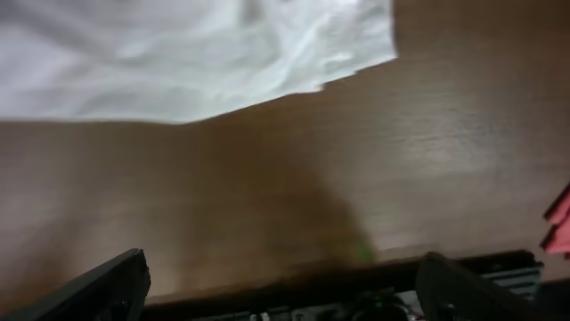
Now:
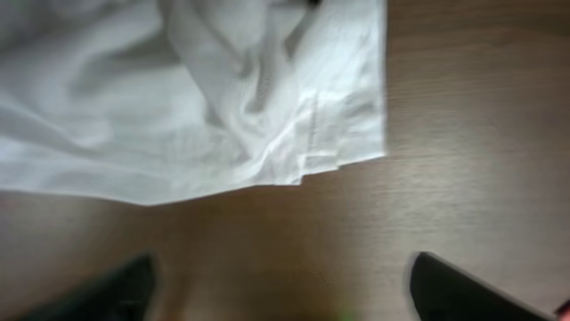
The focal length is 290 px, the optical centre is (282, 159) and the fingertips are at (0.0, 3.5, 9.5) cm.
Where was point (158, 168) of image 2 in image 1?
[193, 80]
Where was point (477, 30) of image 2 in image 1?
out of view
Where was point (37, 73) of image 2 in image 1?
out of view
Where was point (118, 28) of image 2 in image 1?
out of view
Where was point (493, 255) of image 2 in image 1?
[491, 160]
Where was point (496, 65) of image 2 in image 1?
out of view
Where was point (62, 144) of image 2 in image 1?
[107, 57]
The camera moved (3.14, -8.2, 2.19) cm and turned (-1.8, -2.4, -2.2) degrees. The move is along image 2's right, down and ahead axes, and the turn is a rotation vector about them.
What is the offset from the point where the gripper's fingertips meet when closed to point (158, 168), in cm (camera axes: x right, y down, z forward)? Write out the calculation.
Same point in image 1: (193, 80)
Lens distortion: small
With the camera's turn undone = (193, 80) rotated by (1.8, 2.4, 2.2) degrees = (209, 68)
Parallax in y = 68 − 168 = -100 px
Pixels from centre = 68 − 159 = -91 px
Depth = (focal length × move down − pixels from centre × move ahead) / parallax = (290 × (-8.2) − (-91) × 2.19) / (-100) = (-2378 − (-199.29)) / (-100) = -2178.71 / (-100) = 21.8 cm
Right of the camera = (x − centre x) × depth / focal length = (158 − 282) × 21.8 / 290 = -9.3 cm
Down from the camera = (y − centre y) × depth / focal length = (168 − 159) × 21.8 / 290 = 0.7 cm
Offset = (right, down, depth) − fingertips = (-9.3, 0.7, 21.8) − (0.0, 3.5, 9.5) = (-9.3, -2.8, 12.3) cm
Would closing now pinch that exact spot? no
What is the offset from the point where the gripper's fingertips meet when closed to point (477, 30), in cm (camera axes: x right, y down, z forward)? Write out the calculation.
Same point in image 1: out of view, so can't triangulate
Estimated depth ≈ 16.7 cm
Right of the camera ≈ 11.4 cm
Down from the camera ≈ -7.5 cm
Offset = (right, down, depth) − fingertips = (11.4, -7.5, 16.7) − (0.0, 3.5, 9.5) = (11.4, -11.0, 7.2) cm
Would closing now pinch that exact spot? no
